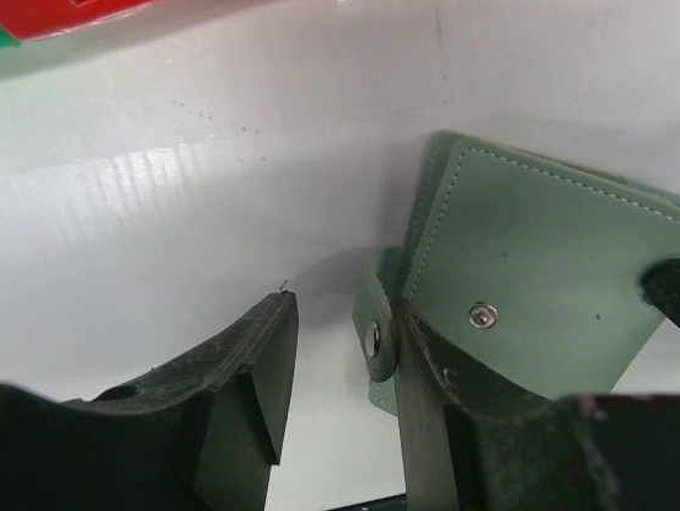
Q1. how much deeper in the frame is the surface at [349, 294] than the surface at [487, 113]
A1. 2.3 centimeters

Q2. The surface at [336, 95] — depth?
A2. 14.2 centimeters

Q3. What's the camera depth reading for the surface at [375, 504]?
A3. 22.0 centimeters

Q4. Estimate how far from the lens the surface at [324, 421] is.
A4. 19.5 centimeters

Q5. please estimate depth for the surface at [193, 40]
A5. 13.2 centimeters

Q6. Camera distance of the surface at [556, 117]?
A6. 15.0 centimeters

